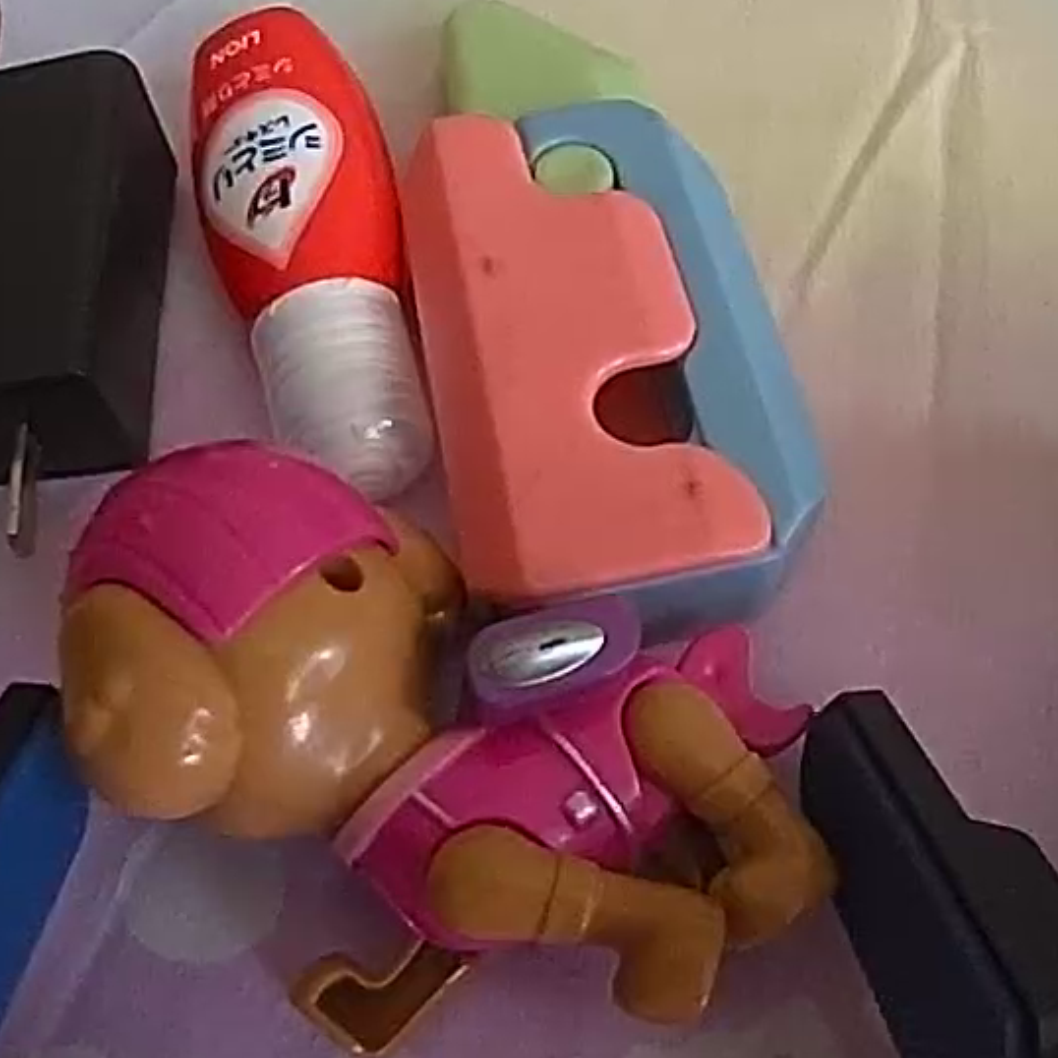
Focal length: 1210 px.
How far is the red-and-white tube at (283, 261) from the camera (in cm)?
15.7
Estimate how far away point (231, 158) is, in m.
0.16
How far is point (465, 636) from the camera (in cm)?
11.9
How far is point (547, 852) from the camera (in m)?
0.10
